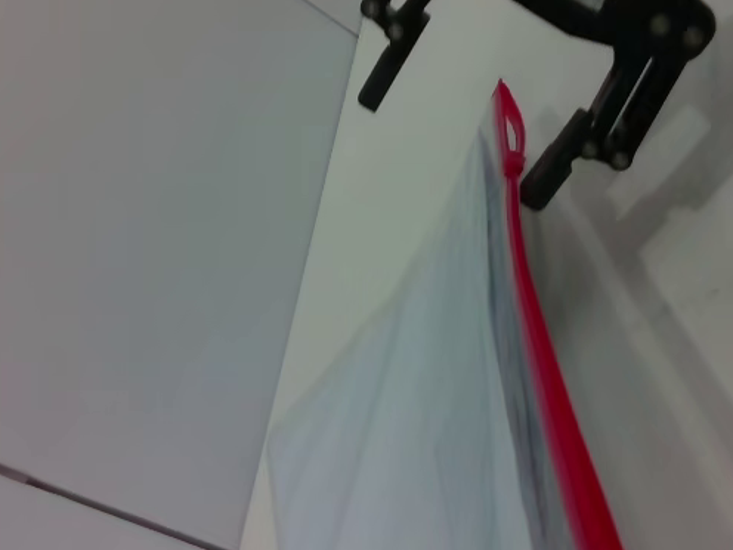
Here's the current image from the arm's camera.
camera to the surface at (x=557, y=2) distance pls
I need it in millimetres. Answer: 232mm
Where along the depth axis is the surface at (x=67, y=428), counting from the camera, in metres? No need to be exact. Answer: 0.38m
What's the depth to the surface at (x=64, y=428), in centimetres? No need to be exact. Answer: 38cm
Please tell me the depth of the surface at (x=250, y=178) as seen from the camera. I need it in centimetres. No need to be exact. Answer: 48cm
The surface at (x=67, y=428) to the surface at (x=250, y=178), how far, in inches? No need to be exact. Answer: 7in
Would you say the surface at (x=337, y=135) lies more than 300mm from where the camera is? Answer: Yes
